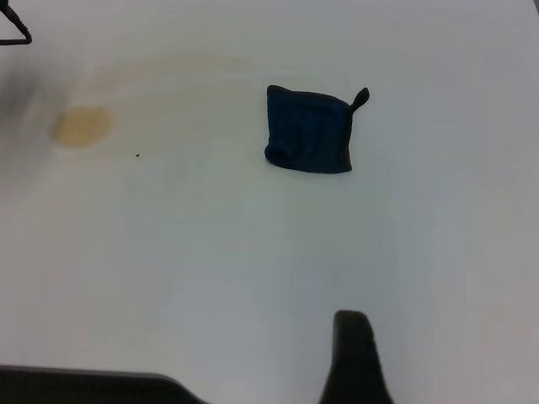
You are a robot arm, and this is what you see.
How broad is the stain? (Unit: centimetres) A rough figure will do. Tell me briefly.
Approximately 7 cm.
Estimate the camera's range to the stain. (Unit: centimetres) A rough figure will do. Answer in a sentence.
It's roughly 62 cm from the lens.
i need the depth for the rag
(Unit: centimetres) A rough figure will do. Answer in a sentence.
It's 60 cm away.
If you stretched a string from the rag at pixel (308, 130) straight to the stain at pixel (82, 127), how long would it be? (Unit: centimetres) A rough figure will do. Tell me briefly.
About 27 cm, straight-line.
